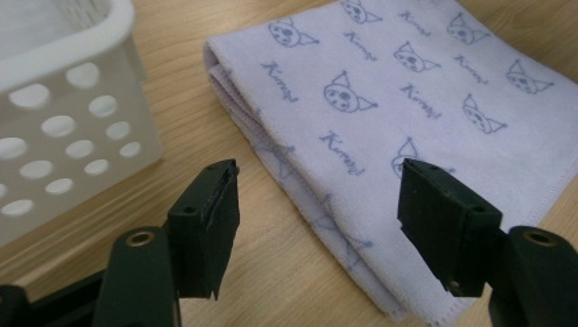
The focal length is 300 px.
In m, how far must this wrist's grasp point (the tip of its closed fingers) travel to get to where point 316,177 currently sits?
0.021

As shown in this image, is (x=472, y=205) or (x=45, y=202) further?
(x=45, y=202)

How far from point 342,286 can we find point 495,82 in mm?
161

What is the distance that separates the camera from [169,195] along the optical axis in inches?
5.78

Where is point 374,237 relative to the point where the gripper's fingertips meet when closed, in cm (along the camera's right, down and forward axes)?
(2.7, 2.4, 1.3)

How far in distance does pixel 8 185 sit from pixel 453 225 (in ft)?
0.464

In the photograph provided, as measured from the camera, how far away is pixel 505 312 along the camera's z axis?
0.062 metres

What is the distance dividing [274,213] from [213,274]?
0.076 meters

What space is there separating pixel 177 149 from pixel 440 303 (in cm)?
14.4

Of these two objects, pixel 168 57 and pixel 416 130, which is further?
pixel 168 57

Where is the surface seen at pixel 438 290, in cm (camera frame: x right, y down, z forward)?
(6.1, 5.2, 12.1)

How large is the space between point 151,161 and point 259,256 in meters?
0.072

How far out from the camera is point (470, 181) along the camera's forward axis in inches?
5.74

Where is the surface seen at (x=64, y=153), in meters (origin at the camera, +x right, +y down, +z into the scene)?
(-0.082, -0.004, 0.108)

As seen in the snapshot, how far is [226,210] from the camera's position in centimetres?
8.7

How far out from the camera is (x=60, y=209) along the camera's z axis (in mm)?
129

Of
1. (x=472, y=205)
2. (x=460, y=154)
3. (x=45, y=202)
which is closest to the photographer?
(x=472, y=205)

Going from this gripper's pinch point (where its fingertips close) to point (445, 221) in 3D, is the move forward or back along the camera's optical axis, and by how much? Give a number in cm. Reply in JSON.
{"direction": "back", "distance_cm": 3.7}

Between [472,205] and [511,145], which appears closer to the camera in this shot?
[472,205]

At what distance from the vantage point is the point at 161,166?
0.154m

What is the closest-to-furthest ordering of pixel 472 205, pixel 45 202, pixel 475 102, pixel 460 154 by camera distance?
pixel 472 205 → pixel 45 202 → pixel 460 154 → pixel 475 102

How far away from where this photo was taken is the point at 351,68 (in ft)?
0.562

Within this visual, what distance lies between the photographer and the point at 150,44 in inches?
7.81

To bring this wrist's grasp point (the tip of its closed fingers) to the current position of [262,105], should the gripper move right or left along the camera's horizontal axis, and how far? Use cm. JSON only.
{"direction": "left", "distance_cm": 2.3}

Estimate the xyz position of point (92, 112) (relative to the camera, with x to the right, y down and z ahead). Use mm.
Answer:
(-69, -18, 103)

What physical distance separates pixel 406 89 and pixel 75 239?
185 millimetres

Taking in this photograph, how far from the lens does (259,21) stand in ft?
0.740
